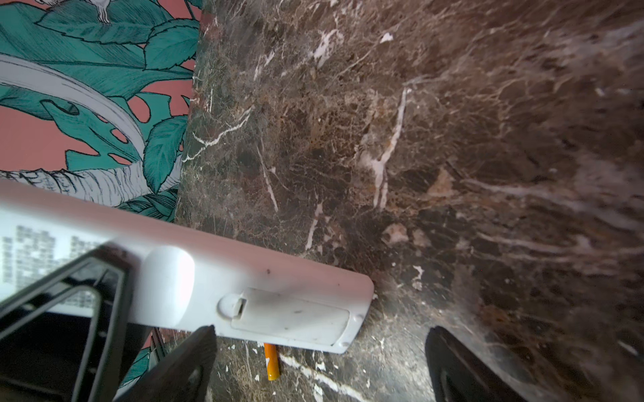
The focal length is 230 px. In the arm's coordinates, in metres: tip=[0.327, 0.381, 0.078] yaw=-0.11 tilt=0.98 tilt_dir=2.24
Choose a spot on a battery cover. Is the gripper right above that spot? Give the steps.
Battery cover: pixel (292, 317)
Going straight down, the gripper lands at: (389, 309)
Gap right in the picture ~ -0.027 m
Gap up in the picture ~ 0.001 m
Picture right, in the arm's axes = (cos(yaw), sin(yaw)) = (cos(-0.11), sin(-0.11)) = (0.994, -0.110)
Picture up, in the arm's axes = (-sin(yaw), cos(yaw)) = (0.110, 0.994)
Move = gap right * picture right + gap up * picture up = -0.027 * (0.994, -0.110) + 0.001 * (0.110, 0.994) = (-0.027, 0.004) m
New position = tip + move = (0.327, 0.381) + (-0.027, 0.004) = (0.300, 0.385) m
Distance to move = sqrt((-0.027)**2 + 0.004**2) = 0.027 m
Lined up (within 0.02 m)? 0.027 >= 0.02, so no
